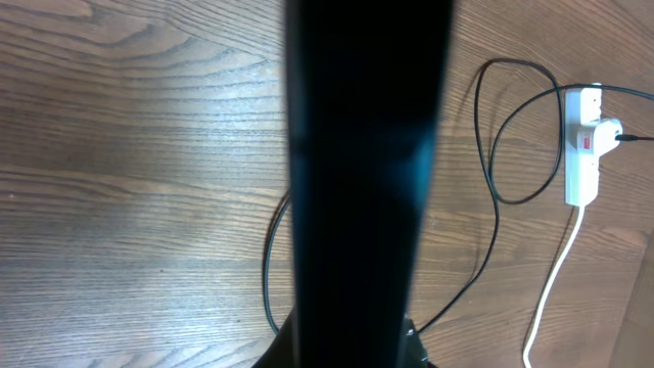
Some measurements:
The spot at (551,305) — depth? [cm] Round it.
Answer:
Close to 64 centimeters.
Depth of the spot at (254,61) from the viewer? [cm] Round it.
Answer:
Looks like 30 centimeters.
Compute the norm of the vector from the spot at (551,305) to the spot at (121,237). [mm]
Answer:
My estimate is 730 millimeters.
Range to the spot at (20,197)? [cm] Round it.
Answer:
Its depth is about 24 centimeters.
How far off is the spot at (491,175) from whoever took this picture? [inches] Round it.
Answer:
The camera is 19 inches from the spot at (491,175).
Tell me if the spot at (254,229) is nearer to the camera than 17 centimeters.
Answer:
no
